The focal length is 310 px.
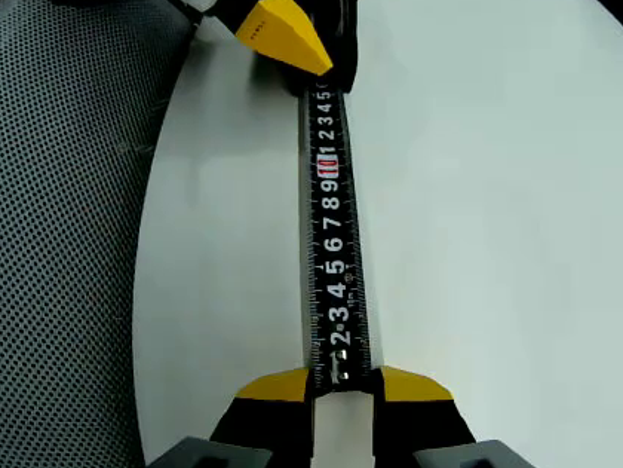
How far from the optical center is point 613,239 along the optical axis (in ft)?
0.41

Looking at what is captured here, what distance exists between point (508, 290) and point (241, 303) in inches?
4.99

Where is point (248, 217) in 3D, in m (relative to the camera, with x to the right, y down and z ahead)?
(-0.032, -0.008, 0.155)

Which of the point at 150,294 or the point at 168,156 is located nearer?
the point at 150,294

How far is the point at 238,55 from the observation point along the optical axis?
0.659 feet

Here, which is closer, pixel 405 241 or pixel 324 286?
pixel 324 286

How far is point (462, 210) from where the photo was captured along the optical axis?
14.4cm

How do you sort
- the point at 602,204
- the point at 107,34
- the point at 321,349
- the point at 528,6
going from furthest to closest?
the point at 528,6 → the point at 107,34 → the point at 602,204 → the point at 321,349

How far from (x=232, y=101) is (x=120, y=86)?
0.296 feet

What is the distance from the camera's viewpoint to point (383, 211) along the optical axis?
148 mm

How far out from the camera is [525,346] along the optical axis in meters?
0.12

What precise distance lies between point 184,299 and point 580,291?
0.677 ft

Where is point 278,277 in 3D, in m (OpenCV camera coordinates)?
(-0.016, 0.020, 0.144)

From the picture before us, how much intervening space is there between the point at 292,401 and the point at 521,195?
5.90 inches

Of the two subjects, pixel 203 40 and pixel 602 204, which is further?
pixel 203 40

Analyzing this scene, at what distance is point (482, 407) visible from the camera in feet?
0.37

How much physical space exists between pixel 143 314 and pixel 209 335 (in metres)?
0.04

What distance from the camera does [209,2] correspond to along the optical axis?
0.362 feet

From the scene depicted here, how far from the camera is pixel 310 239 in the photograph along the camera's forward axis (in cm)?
12.7

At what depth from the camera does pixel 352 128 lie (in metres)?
0.17

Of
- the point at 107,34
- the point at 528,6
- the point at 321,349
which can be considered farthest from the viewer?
the point at 528,6

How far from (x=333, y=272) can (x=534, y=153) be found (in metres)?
0.14

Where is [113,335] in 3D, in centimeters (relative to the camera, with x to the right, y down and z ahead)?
(-11.9, 6.1, 15.4)
